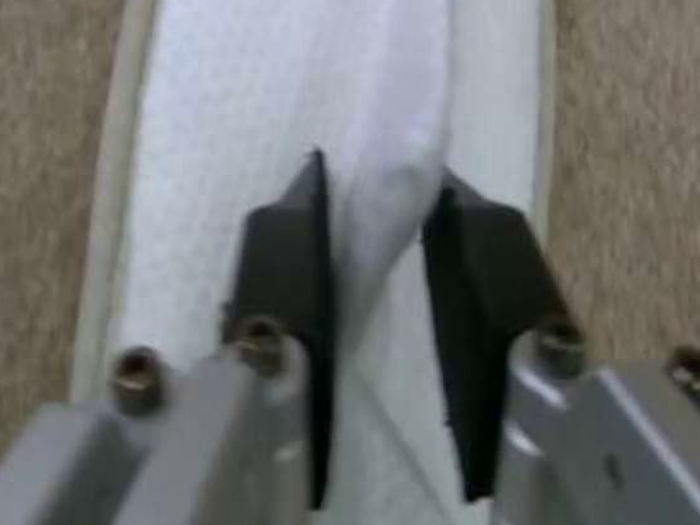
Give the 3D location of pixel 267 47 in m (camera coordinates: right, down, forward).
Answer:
(-0.018, -0.036, 0.134)

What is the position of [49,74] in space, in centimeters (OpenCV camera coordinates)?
(-6.6, -3.1, 13.0)

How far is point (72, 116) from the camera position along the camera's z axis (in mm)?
131

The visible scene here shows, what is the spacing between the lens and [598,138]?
0.167 meters

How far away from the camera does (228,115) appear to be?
131mm

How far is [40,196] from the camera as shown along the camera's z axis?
0.418 feet

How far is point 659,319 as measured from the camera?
0.528 feet

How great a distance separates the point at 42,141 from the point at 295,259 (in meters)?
0.068

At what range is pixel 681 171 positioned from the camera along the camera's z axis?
0.550 ft

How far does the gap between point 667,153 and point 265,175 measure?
0.110 metres

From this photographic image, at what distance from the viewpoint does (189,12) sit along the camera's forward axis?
133mm

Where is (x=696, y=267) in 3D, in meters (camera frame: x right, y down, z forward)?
(0.090, 0.001, 0.164)

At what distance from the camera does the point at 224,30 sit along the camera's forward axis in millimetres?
134

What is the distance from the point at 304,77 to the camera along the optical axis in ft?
0.435
